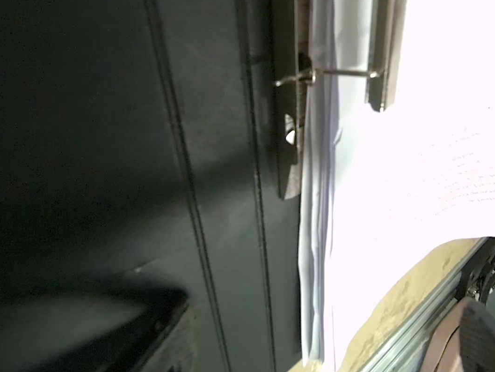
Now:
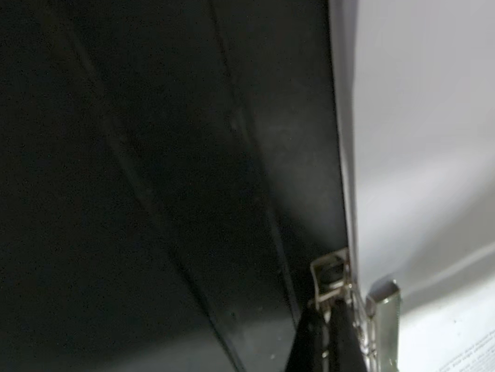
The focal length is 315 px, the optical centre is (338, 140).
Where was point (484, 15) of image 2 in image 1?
out of view
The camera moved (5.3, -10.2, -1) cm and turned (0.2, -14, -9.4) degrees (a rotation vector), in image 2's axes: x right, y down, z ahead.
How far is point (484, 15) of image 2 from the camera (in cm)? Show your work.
In image 1: out of view, so can't triangulate
Depth by eye ~ 6.1 cm
